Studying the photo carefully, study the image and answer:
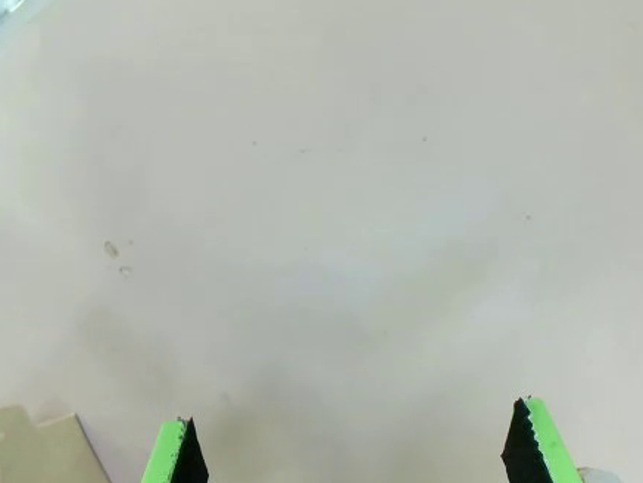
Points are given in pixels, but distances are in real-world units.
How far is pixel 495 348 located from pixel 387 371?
0.161ft

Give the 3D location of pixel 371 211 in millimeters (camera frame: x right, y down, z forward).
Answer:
(23, -14, 242)

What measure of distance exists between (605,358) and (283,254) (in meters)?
0.157

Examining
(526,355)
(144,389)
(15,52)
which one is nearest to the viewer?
(526,355)

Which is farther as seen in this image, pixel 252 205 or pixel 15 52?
pixel 15 52

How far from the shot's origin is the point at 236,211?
0.824 ft

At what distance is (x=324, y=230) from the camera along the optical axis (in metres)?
0.243

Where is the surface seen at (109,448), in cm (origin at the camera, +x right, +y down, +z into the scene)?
(-10.8, 10.3, 24.3)

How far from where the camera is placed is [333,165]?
0.247 m

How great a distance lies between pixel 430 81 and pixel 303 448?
182 millimetres

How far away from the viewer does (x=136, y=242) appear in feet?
0.842

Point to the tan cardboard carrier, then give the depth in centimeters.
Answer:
(13, 467), 18.0 centimeters

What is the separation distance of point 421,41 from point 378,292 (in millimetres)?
125

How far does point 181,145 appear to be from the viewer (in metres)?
0.261

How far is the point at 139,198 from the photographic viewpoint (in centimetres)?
26.0

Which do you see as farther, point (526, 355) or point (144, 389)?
point (144, 389)

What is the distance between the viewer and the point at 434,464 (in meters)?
0.220

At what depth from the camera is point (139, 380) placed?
0.246 metres
